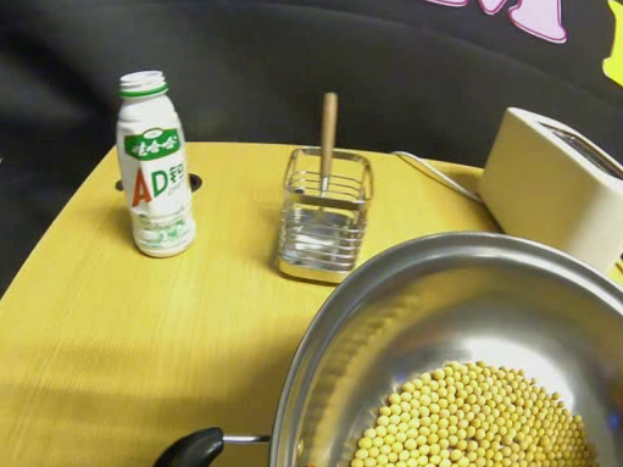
the spot at pixel (x=92, y=418) vs the spot at pixel (x=193, y=33), which is further away
Reply in plain English.
The spot at pixel (x=193, y=33) is more distant.

Between the spot at pixel (x=301, y=28) and the spot at pixel (x=193, y=33), what's the distance, in cm? No need to be exact. Reply in plain English.
About 17 centimeters apart.

Report the depth value at the spot at pixel (x=301, y=28). [cm] No need to be exact. Reply in plain English.
Depth: 58 centimeters.

What's farther from the viewpoint: the spot at pixel (x=177, y=466) or the spot at pixel (x=213, y=234)? Reply in plain English.
It would be the spot at pixel (x=213, y=234).

Which sits closer to the camera, the spot at pixel (x=43, y=68) or the spot at pixel (x=426, y=426), in this frame? Reply in plain English.
Going with the spot at pixel (x=426, y=426).

